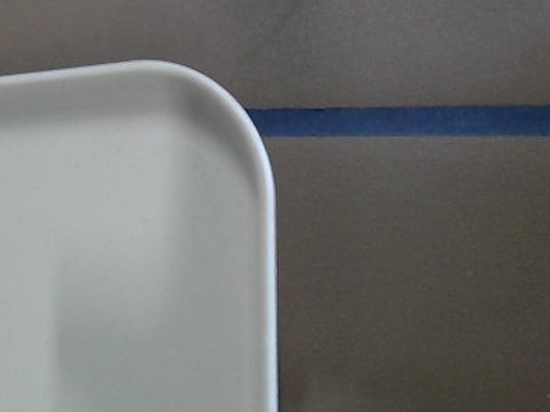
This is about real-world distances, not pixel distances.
how far between the spot at <167, 102> and the spot at <74, 60>
Roughly is fine.
0.05 metres
If I'm looking through this camera, how far away is the spot at <187, 189>? Roughly is fine.
0.21 metres
Is distance camera to the spot at <74, 60> smaller than 0.1 metres? (Y/N)
N
So how far away from us is the spot at <443, 270> in this picture? Roughly is fine.
0.22 metres
What's the camera depth reading for the spot at <91, 56>? Roughly is fine.
0.24 metres
Depth to the spot at <167, 102>, please. Roughly is fine.
0.21 metres
